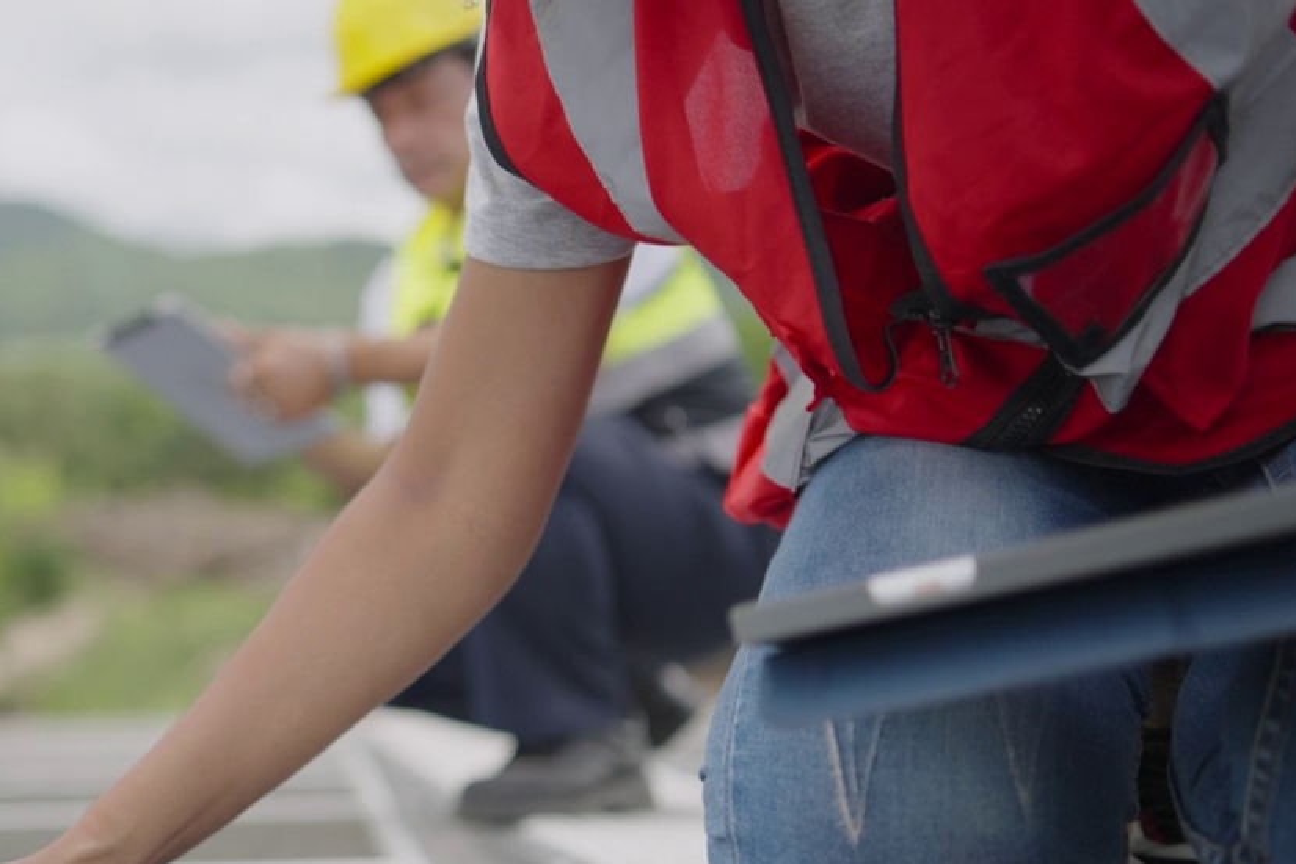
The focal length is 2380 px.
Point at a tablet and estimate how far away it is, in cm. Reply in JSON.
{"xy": [206, 380], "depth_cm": 269.4}
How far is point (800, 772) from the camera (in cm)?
132.3
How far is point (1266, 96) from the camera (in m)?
1.235
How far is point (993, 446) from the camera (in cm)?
136.7
